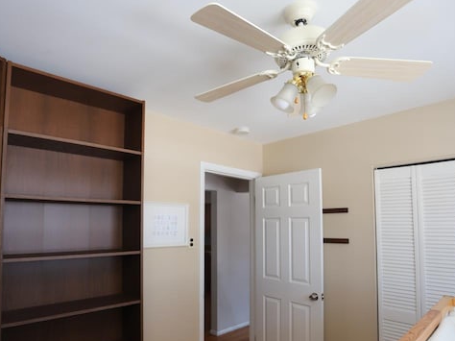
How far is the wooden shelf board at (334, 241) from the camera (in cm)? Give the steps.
Edge pixels: (323, 240), (349, 241)
True size ≈ 23.3 cm
Size in pixels = √((349 - 323)² + (241 - 240)²) = 26 px
Focal length ≈ 300 px
Depth = focal length · true size / size in pixels = 300 · 23.3 / 26 = 268.8 cm
